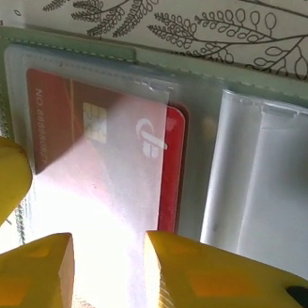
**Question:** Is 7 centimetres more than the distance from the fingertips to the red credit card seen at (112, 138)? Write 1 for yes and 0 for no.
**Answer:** 1

